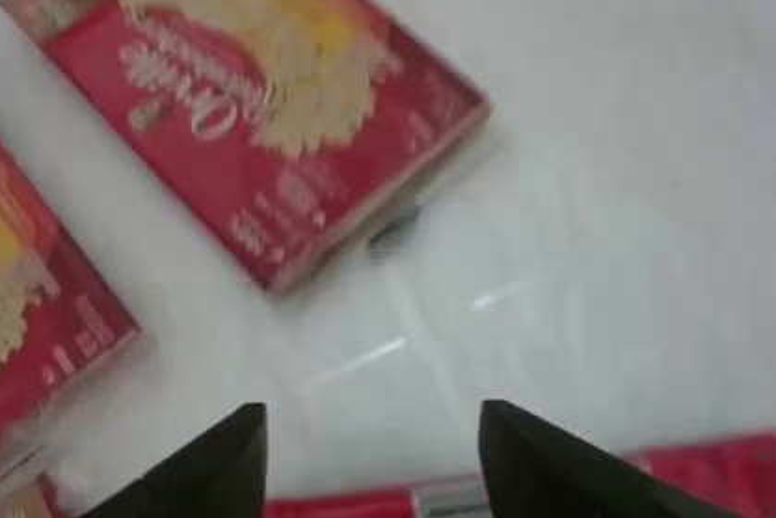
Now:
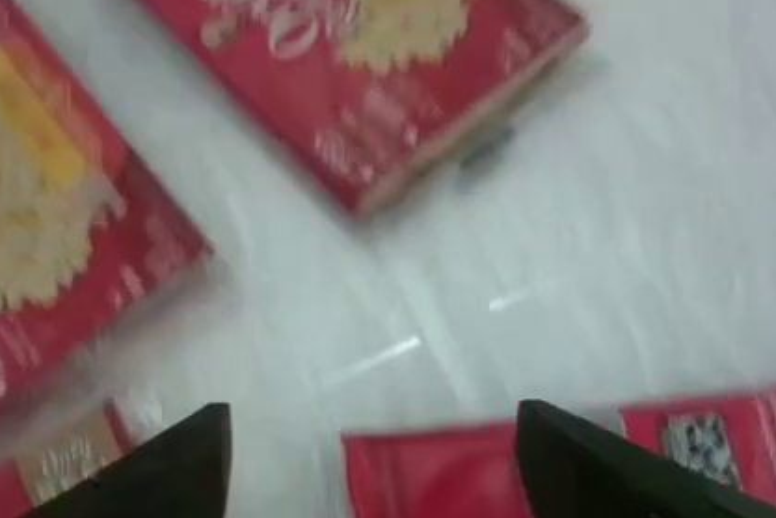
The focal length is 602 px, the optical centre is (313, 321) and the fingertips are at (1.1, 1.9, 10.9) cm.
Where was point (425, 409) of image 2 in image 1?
[327, 477]
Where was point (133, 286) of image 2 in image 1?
[64, 362]
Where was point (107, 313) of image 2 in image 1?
[40, 389]
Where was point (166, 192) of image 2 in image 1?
[95, 271]
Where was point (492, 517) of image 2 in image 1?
out of view
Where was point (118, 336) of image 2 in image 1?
[50, 411]
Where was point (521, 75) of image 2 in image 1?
[425, 156]
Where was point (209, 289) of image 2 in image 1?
[136, 365]
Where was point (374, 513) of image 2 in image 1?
out of view
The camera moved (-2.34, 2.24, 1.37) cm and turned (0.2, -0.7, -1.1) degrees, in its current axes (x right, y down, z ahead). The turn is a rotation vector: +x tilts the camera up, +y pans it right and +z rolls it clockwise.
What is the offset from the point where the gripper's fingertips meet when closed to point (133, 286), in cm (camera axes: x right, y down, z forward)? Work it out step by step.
In image 1: (64, 362)
Lens distortion: small
With the camera's turn undone = (64, 362) rotated by (-0.2, 0.7, 1.1) degrees = (72, 359)
Disparity in y = 359 − 286 = 73 px
Pixels from centre = 359 − 321 = 38 px
Depth = (focal length × move down − pixels from centre × move ahead) / disparity = (602 × 2.24 − 38 × 1.37) / 73 = (1348.48 − 52.06) / 73 = 1296.42 / 73 = 17.8 cm
Right of the camera = (x − centre x) × depth / focal length = (133 − 313) × 17.8 / 602 = -5.3 cm
Down from the camera = (y − centre y) × depth / focal length = (286 − 321) × 17.8 / 602 = -1.0 cm
From the fingertips = (right, down, depth) − fingertips = (-5.3, -1.0, 17.8) − (1.1, 1.9, 10.9) = (-6.4, -2.9, 6.9) cm
If I closed now, would that point be between the fingertips? no
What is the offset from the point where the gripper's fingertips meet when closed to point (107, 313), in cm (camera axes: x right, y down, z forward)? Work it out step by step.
In image 1: (40, 389)
Lens distortion: small
With the camera's turn undone = (40, 389) rotated by (-0.2, 0.7, 1.1) degrees = (47, 386)
Disparity in y = 386 − 313 = 73 px
Pixels from centre = 386 − 321 = 65 px
Depth = (focal length × move down − pixels from centre × move ahead) / disparity = (602 × 2.24 − 65 × 1.37) / 73 = (1348.48 − 89.05) / 73 = 1259.43 / 73 = 17.3 cm
Right of the camera = (x − centre x) × depth / focal length = (107 − 313) × 17.3 / 602 = -5.9 cm
Down from the camera = (y − centre y) × depth / focal length = (313 − 321) × 17.3 / 602 = -0.2 cm
From the fingertips = (right, down, depth) − fingertips = (-5.9, -0.2, 17.3) − (1.1, 1.9, 10.9) = (-7.0, -2.1, 6.4) cm
If I closed now, would that point be between the fingertips? no
